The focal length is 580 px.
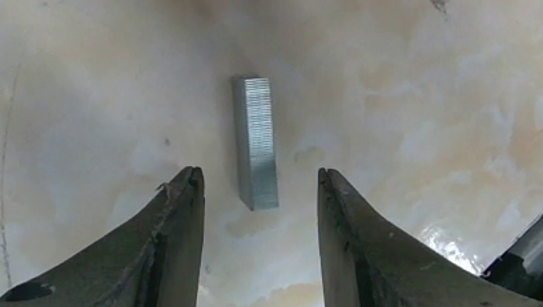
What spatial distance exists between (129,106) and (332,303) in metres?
0.076

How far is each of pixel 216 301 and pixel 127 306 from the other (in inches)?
4.31

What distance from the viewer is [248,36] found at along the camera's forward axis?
0.162 m

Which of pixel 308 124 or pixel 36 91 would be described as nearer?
pixel 36 91

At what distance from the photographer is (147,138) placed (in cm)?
15.9

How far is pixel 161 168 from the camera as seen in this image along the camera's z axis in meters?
0.162

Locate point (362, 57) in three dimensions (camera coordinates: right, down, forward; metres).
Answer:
(0.027, -0.029, 0.173)

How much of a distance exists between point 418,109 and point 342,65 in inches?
1.17

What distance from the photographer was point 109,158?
0.157 meters

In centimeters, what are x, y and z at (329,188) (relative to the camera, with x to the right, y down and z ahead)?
(1.3, 0.8, 13.0)

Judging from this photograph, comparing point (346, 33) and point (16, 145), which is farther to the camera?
point (346, 33)

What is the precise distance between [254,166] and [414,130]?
0.185 feet

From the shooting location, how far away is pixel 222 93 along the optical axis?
0.163 metres

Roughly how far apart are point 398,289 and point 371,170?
106 millimetres

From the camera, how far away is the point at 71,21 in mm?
147

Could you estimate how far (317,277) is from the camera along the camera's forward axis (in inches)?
7.19

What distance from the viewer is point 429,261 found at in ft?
0.296

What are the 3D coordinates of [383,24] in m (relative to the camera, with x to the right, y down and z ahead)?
(0.034, -0.039, 0.173)

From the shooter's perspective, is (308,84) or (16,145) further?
(308,84)

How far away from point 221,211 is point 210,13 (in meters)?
0.057

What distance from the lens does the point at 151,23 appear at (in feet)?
0.503
